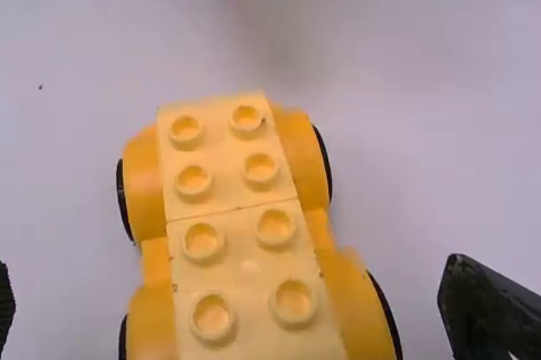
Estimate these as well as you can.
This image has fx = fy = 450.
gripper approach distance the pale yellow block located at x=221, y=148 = 0.030 m
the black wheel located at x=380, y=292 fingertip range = 0.036 m
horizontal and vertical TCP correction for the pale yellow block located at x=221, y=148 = left 0.001 m and up 0.016 m
